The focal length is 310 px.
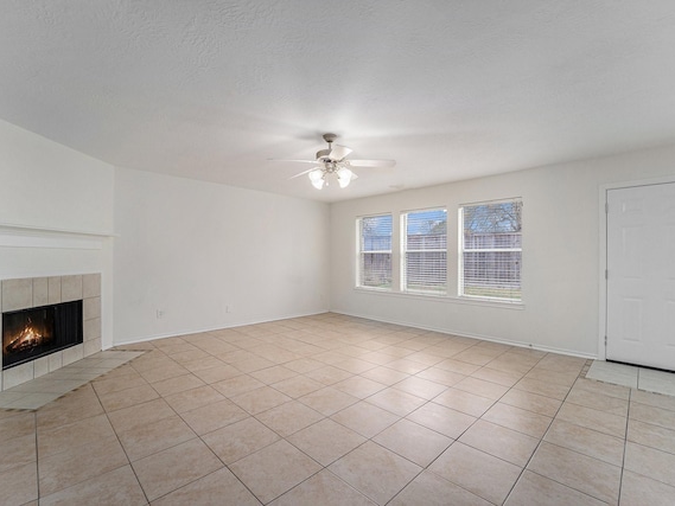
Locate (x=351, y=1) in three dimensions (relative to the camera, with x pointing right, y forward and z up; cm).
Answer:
(7, 152, 121)

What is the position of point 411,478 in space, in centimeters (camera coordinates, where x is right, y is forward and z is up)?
(43, 185, -132)

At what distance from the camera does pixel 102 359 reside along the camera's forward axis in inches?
148

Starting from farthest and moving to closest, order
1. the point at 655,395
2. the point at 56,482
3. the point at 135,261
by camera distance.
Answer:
1. the point at 135,261
2. the point at 655,395
3. the point at 56,482

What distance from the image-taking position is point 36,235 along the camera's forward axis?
322 cm

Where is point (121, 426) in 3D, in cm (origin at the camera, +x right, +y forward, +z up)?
(-164, 234, -131)

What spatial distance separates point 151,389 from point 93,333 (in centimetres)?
169

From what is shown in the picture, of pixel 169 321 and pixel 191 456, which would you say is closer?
pixel 191 456

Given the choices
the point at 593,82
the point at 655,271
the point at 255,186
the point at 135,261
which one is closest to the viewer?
the point at 593,82

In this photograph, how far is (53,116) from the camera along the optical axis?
2.73 metres

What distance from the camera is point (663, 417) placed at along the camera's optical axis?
2592mm

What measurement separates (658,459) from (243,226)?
552 cm

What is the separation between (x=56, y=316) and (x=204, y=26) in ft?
12.3

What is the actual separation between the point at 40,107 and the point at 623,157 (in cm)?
598

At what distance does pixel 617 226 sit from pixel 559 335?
1519 mm

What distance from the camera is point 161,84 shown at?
2.22 metres

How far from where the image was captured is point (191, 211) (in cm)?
502

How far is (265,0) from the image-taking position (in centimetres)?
151

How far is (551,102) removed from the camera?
255 cm

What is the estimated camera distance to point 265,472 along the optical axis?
1.88m

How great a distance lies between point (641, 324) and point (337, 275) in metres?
4.88

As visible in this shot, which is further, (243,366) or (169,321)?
(169,321)

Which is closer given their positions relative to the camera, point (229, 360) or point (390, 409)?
point (390, 409)
